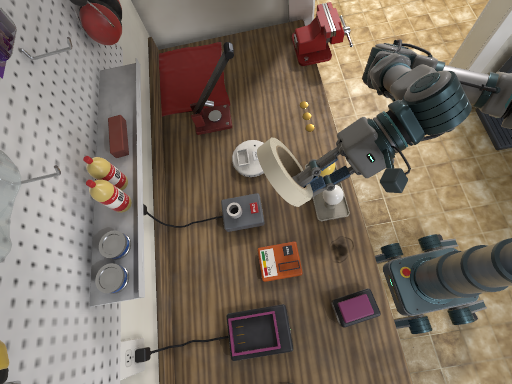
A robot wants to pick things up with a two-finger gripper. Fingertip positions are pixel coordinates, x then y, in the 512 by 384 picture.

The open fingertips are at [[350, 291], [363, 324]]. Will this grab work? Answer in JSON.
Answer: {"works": true}

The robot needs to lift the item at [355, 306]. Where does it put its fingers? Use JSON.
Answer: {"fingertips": [[349, 291], [362, 325]]}

